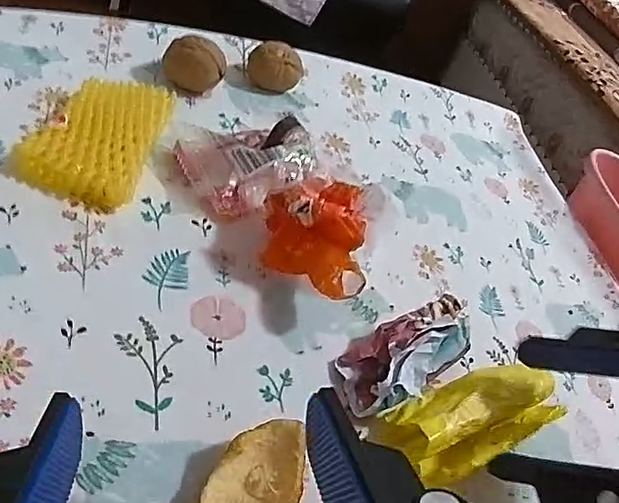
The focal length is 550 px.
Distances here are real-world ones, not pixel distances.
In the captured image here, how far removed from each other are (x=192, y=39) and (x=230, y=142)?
0.094 meters

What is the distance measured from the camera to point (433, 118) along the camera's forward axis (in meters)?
0.421

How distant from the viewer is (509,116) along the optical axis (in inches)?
18.83

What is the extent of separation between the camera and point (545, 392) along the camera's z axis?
22.5 cm

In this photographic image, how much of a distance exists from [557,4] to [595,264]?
1.396 meters

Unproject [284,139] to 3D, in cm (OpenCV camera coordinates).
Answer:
(-1.2, -5.7, 27.3)

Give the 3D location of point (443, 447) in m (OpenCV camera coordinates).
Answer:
(0.051, 0.070, 0.188)

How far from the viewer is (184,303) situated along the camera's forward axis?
21.0 centimetres

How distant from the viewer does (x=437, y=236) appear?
0.315 metres

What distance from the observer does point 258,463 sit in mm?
162

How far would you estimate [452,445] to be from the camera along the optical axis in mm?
196

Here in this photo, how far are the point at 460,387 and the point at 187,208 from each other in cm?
14.4

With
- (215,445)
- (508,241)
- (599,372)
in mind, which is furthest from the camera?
(508,241)

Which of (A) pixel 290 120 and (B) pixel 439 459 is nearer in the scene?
(B) pixel 439 459

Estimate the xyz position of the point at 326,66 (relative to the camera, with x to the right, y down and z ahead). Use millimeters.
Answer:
(16, -137, 394)

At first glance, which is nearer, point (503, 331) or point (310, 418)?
point (310, 418)

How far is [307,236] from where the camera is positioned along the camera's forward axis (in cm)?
22.4

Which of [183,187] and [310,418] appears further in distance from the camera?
[183,187]

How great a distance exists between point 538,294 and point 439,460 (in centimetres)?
16.8

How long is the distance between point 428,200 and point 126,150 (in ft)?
0.613

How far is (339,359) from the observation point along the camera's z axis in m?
0.221

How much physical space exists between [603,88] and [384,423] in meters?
0.954

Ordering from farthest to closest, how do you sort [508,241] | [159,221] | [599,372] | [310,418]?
[508,241]
[159,221]
[599,372]
[310,418]
